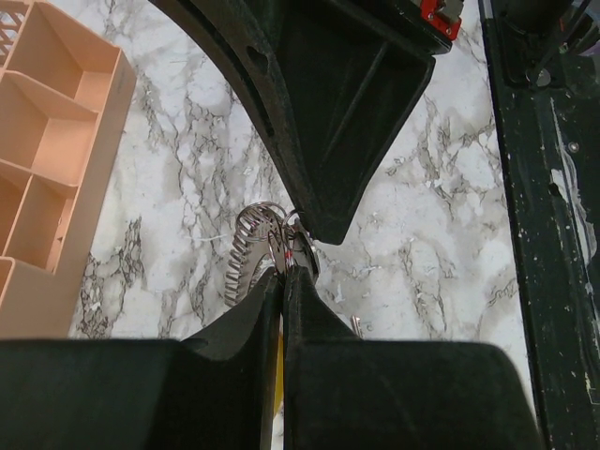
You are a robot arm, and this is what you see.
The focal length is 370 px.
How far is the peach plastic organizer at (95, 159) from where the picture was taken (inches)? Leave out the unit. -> 13.6
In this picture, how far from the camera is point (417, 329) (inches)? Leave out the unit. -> 13.3
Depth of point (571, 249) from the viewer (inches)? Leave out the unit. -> 14.6
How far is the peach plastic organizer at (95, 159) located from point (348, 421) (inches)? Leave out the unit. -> 15.1
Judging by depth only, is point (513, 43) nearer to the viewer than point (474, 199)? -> Nope.
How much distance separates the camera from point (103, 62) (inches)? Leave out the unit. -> 15.7
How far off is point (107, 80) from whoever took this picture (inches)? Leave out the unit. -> 16.2
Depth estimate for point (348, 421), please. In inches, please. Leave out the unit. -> 1.1
